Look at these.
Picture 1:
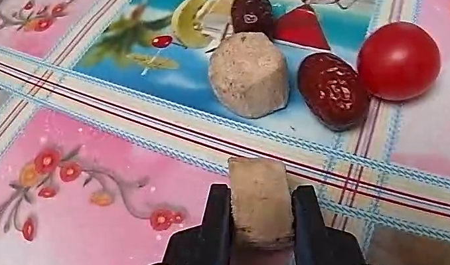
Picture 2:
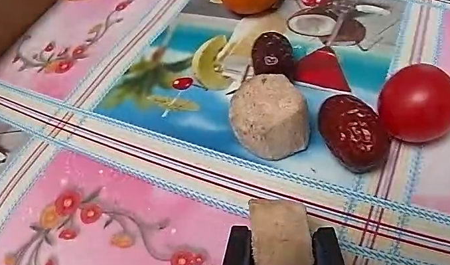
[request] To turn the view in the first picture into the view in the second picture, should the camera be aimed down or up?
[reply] up
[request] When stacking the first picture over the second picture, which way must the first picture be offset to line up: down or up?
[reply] down
